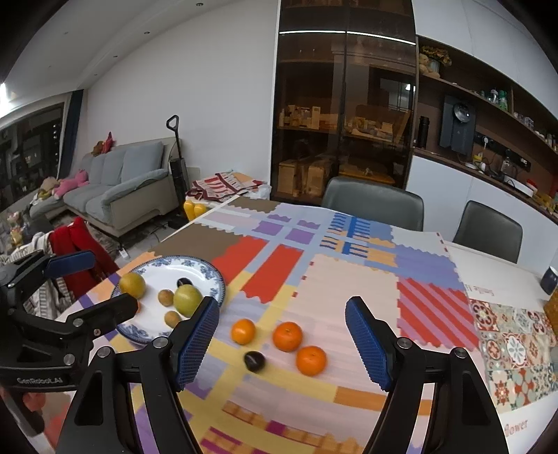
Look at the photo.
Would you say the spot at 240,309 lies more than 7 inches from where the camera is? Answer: Yep.
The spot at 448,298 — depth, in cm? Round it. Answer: About 34 centimetres.
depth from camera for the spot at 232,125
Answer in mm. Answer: About 1593 millimetres.
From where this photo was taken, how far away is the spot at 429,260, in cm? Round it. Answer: About 47 centimetres.
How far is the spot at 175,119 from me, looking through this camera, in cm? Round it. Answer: About 163 centimetres.
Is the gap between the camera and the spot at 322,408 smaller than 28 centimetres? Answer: Yep.
